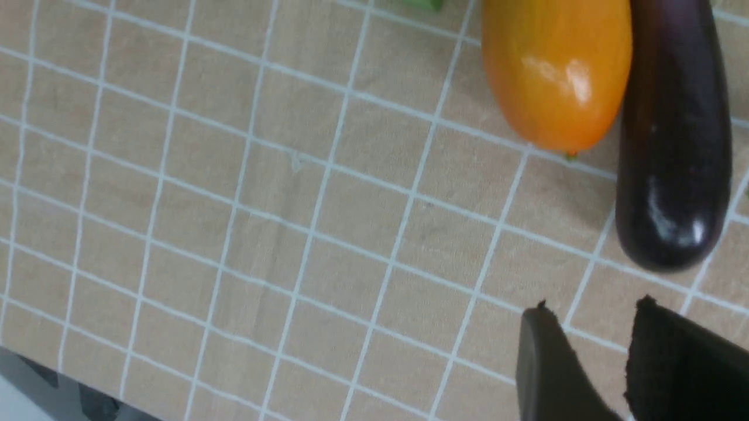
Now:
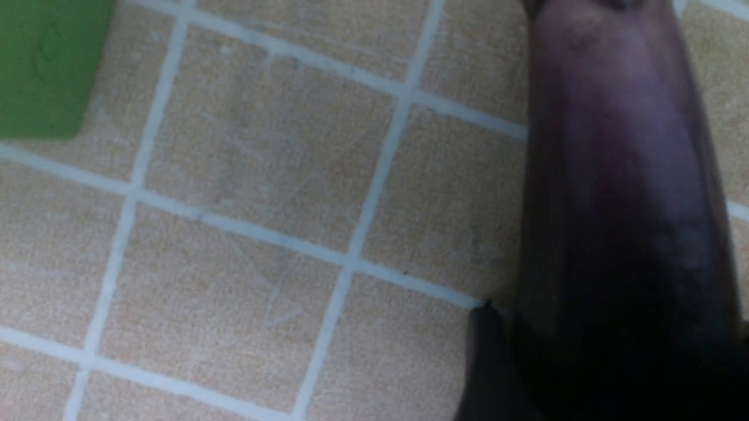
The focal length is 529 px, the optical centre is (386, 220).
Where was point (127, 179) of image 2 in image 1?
[458, 34]
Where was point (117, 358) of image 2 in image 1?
[449, 119]
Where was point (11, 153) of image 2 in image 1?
[411, 25]
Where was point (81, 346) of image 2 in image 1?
[434, 113]
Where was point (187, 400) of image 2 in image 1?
[479, 139]
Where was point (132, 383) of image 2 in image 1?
[455, 131]
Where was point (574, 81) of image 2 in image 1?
out of view
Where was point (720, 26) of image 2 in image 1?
out of view
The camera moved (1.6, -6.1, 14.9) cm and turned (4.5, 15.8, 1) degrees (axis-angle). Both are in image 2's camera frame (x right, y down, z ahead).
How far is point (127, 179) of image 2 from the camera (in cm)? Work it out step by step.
Match in image 1: (458, 34)
Lens distortion: small
Without the rotation = (458, 34) rotated by (-4.5, -15.8, -1) degrees = (308, 80)
Shift in x = 308 − 127 = 181 px
Pixels from centre = 308 − 386 = -78 px
Depth = (focal length × move right − pixels from centre × move ahead) ÷ shift = (529 × 1.6 − (-78) × 14.9) ÷ 181 = (846.4 − (-1162.2)) ÷ 181 = 2008.6 ÷ 181 = 11.1 cm
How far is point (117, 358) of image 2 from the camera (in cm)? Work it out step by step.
Match in image 1: (449, 119)
Lens distortion: small
Without the rotation = (449, 119) rotated by (-4.5, -15.8, -1) degrees = (301, 162)
Shift in y = 162 − 358 = -196 px
Pixels from centre = 162 − 220 = -58 px
Depth = (focal length × move down − pixels from centre × move ahead) ÷ shift = (529 × (-6.1) − (-58) × 14.9) ÷ (-196) = (-3226.9 − (-864.2)) ÷ (-196) = -2362.7 ÷ (-196) = 12.1 cm
